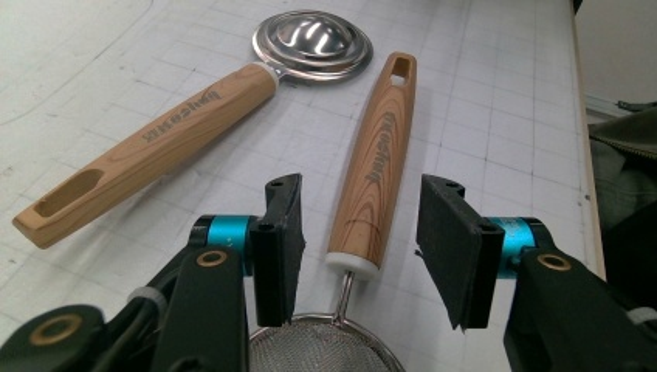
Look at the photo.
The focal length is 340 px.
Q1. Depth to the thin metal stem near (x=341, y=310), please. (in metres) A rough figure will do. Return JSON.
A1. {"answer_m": 0.12}

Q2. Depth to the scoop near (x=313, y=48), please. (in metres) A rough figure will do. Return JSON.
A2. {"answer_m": 0.20}

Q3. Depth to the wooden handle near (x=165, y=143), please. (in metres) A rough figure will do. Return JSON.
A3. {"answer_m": 0.14}

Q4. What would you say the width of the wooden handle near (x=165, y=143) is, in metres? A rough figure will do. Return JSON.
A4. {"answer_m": 0.02}

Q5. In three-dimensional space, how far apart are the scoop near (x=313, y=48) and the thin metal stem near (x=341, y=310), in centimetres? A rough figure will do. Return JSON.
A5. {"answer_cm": 15}

